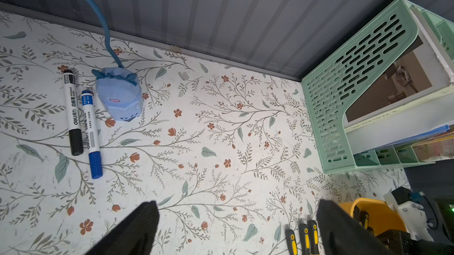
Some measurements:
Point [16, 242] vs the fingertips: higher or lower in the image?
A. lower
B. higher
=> A. lower
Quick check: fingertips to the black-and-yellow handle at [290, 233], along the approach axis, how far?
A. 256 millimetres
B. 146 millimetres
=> B. 146 millimetres
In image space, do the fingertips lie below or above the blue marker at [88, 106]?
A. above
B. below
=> B. below
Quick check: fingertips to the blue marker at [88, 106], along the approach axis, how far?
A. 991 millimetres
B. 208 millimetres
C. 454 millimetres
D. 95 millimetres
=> B. 208 millimetres
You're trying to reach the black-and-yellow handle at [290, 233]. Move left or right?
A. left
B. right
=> B. right
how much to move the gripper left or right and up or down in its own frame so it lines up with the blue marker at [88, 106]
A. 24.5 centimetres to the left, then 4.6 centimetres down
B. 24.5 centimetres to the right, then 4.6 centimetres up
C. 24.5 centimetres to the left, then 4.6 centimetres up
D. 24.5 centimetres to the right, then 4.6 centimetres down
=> A. 24.5 centimetres to the left, then 4.6 centimetres down
